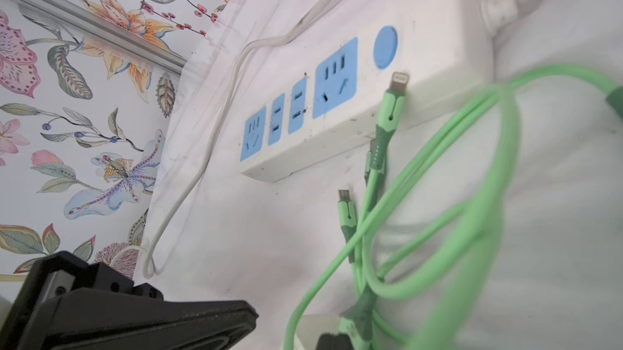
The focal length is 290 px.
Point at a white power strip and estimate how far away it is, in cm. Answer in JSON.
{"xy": [423, 36], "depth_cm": 11.2}
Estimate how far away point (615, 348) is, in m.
0.08
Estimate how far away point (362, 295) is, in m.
0.13
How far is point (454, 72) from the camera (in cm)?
10.4
